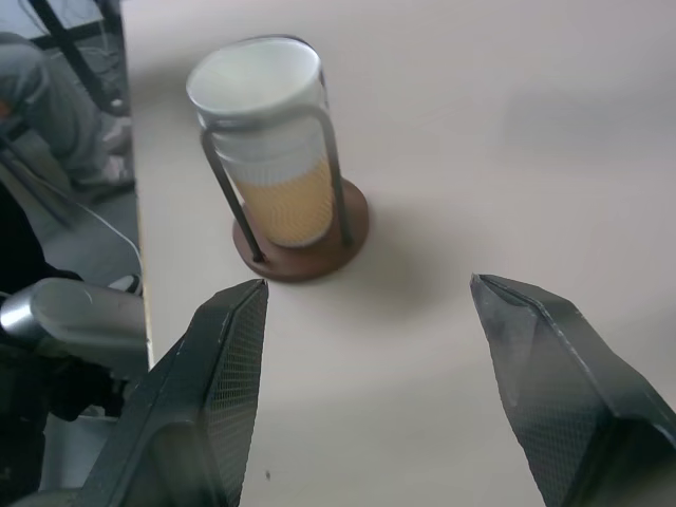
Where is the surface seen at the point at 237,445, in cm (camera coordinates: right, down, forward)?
(-1.7, 3.3, 7.1)

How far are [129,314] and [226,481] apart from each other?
0.48m

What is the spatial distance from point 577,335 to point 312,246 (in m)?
0.24

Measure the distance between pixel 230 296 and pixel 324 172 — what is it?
187 mm

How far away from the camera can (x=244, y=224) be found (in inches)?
10.73

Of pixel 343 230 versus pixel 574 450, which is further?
pixel 343 230

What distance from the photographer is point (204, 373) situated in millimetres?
63

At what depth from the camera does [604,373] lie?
6.1cm

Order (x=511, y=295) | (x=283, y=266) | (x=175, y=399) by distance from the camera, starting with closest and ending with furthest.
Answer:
(x=175, y=399)
(x=511, y=295)
(x=283, y=266)

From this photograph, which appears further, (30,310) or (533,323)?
(30,310)

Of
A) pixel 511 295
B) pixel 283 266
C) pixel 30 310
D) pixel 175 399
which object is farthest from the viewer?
pixel 30 310

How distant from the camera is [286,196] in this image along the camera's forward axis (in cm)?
25.7

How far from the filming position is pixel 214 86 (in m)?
0.22

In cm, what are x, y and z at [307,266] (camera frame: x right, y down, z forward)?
(-1.8, 0.9, 28.9)

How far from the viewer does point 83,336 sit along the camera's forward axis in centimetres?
45.6

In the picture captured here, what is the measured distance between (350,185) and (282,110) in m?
0.13

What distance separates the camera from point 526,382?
0.248 feet

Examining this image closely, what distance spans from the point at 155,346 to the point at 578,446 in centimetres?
26.1

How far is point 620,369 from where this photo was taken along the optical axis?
0.204ft

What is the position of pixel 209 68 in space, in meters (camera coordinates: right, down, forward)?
(-0.069, -0.104, 0.230)

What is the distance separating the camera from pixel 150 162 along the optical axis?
391 millimetres

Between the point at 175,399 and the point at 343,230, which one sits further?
the point at 343,230

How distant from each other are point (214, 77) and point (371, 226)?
0.475 ft
